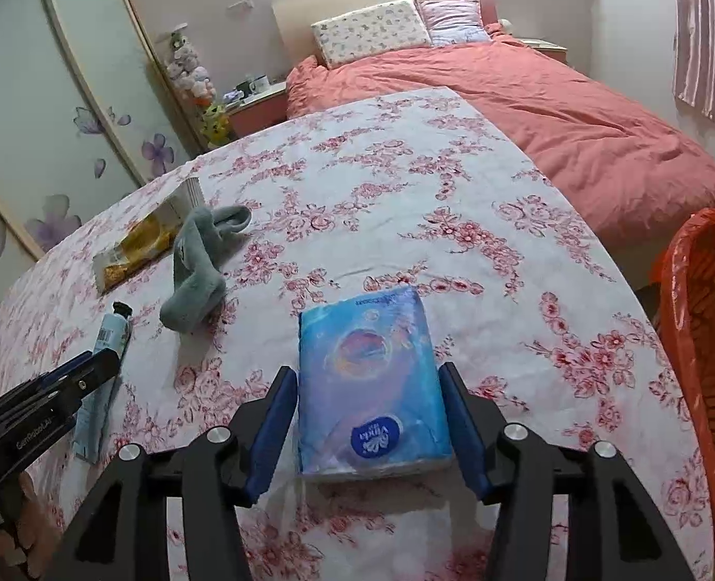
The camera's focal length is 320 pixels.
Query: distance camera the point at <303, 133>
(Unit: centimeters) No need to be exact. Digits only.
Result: 31
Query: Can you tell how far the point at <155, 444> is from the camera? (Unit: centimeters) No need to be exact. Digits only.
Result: 13
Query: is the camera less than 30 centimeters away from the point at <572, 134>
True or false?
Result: false
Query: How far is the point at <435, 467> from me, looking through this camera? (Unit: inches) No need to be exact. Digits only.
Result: 4
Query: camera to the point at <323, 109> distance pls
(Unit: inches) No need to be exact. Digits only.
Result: 42
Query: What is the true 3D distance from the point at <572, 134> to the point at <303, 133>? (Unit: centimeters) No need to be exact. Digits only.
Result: 75
